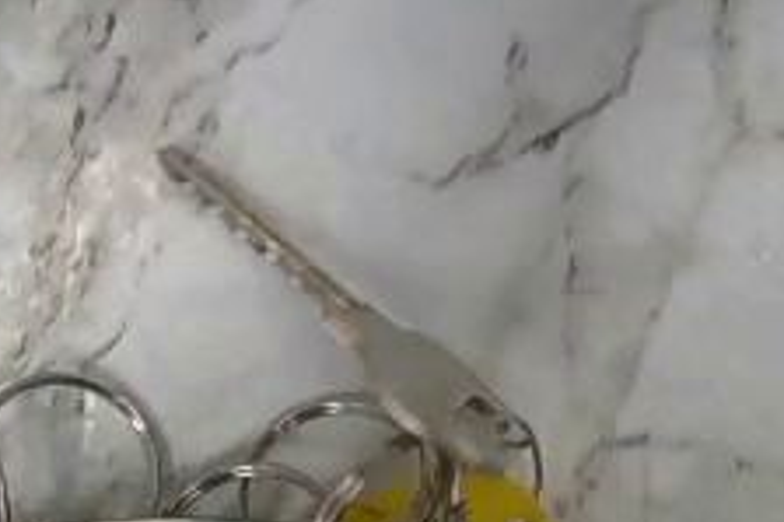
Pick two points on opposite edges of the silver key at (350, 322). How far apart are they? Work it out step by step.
True span ≈ 5.4 cm
Opposite edges: (158, 158), (509, 459)
Apparent span = √((509 - 158)² + (459 - 158)²) = 462 px
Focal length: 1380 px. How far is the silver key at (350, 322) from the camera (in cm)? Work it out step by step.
Depth = focal length × true span / apparent span = 1380 × 5.4 / 462 = 16.1 cm
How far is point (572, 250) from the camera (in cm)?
16.6
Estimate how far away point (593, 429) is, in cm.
17.2
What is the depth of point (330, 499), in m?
0.164
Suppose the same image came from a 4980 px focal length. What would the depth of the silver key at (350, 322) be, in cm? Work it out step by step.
Depth = focal length × true span / apparent span = 4980 × 5.4 / 462 = 58.2 cm
